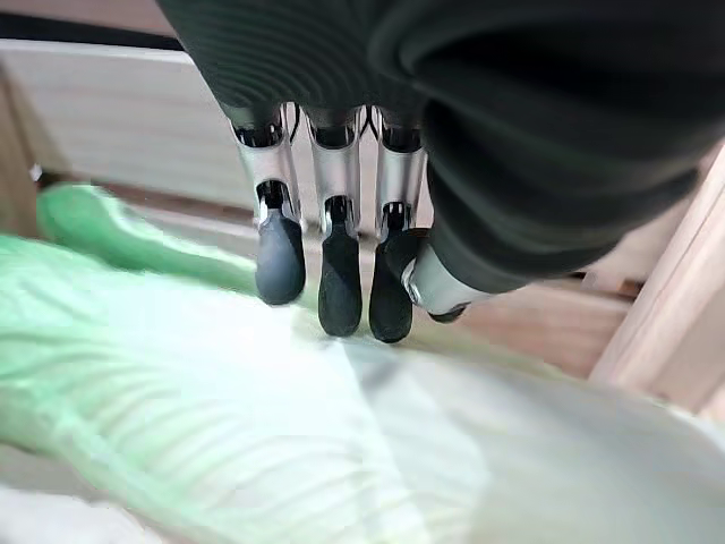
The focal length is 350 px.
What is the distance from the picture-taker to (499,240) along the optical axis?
0.063m

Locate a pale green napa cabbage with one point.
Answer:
[225,442]

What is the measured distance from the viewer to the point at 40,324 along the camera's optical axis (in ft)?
0.565

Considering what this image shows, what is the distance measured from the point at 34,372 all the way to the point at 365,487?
0.537 ft

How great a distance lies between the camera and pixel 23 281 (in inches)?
7.24

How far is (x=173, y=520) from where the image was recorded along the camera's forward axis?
0.444 feet

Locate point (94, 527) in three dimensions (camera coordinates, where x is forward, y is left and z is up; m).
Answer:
(0.139, 0.109, -0.093)

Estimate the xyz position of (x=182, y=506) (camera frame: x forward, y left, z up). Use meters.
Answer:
(0.137, 0.073, -0.083)

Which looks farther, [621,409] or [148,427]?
[148,427]

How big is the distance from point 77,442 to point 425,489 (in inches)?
5.99

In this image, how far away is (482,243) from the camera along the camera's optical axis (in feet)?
0.214

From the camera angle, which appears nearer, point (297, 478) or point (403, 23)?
point (403, 23)

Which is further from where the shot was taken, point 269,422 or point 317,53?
point 269,422

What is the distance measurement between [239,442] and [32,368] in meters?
0.111

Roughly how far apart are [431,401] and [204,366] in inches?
4.18

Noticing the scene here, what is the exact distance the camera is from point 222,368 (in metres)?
0.166

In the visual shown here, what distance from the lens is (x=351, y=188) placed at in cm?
13.8

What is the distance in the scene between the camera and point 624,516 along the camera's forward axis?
87 mm
